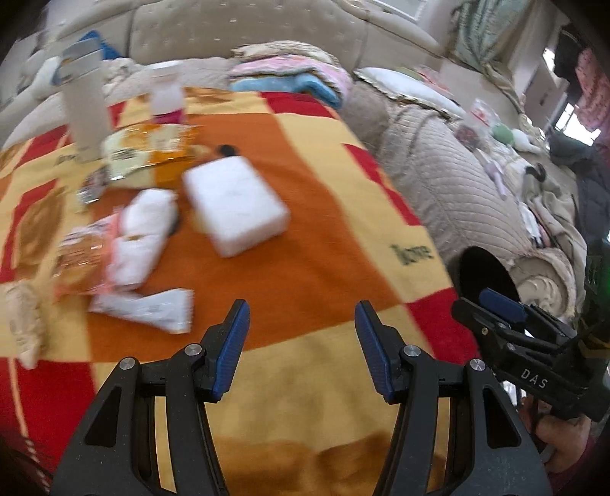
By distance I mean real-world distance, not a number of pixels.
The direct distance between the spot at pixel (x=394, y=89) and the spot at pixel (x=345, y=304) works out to 135 centimeters.
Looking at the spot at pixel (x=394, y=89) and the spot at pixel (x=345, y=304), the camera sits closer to the spot at pixel (x=345, y=304).
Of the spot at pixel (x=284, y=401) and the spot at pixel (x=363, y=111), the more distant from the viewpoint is the spot at pixel (x=363, y=111).
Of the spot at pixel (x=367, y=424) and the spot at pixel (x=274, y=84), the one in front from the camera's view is the spot at pixel (x=367, y=424).
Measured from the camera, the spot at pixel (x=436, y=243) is 80 centimeters away.
